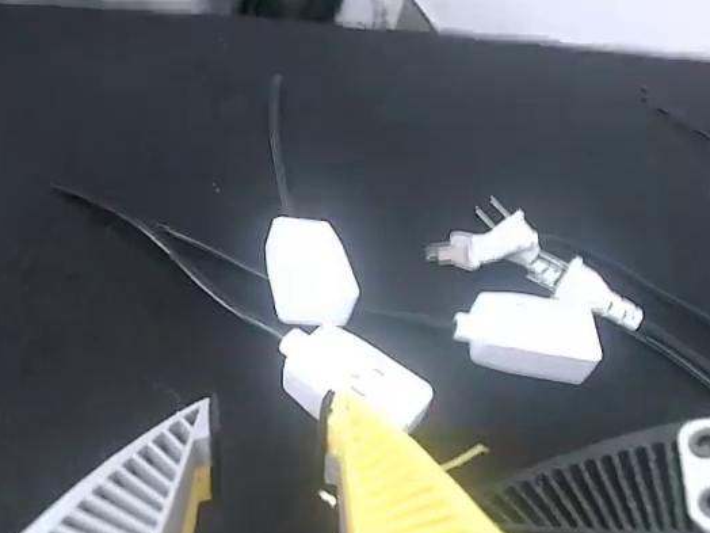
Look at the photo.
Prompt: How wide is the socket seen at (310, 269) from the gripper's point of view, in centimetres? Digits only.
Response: 3.4

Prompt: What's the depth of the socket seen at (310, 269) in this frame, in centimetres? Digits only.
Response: 23.5

